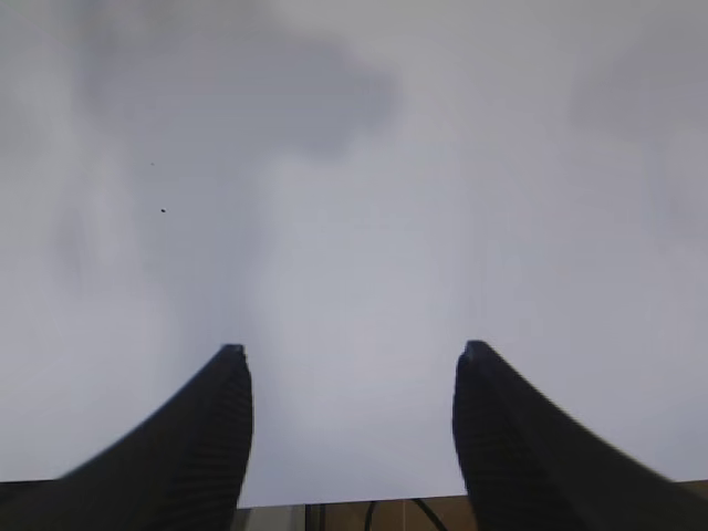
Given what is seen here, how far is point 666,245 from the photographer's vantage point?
0.326m

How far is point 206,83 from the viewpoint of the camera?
303 mm

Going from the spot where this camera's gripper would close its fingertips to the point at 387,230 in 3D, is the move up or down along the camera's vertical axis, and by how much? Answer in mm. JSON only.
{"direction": "up", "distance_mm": 34}

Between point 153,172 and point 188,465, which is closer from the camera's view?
point 188,465

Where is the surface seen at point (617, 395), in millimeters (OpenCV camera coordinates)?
(160, 92, 335)

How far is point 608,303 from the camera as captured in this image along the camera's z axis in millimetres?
328

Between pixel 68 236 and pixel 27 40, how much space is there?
108 mm

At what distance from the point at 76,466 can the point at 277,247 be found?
0.176 meters

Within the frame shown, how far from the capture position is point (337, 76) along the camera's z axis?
0.306 m

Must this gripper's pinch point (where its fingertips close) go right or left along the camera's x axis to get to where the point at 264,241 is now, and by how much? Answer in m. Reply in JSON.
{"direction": "left", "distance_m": 0.052}

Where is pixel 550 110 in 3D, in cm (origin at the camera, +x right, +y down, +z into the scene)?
(11.1, -7.7, 31.3)

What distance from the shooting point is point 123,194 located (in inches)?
12.14

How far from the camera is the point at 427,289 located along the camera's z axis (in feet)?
1.058

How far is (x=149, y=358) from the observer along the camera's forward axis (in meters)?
0.320

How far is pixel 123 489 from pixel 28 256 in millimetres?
289

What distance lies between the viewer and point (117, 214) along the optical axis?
1.015 feet

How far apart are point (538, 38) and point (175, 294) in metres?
0.253

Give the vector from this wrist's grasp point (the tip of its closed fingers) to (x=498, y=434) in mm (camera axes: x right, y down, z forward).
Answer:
(25, 6, -31)

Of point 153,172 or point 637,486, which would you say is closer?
point 637,486

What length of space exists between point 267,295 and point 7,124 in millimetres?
170

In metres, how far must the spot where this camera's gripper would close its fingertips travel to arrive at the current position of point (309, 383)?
0.215

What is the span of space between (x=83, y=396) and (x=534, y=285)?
0.899 feet

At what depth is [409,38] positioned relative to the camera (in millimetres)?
305

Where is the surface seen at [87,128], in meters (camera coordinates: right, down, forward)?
(-0.149, -0.064, 0.303)

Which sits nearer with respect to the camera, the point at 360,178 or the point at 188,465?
the point at 188,465
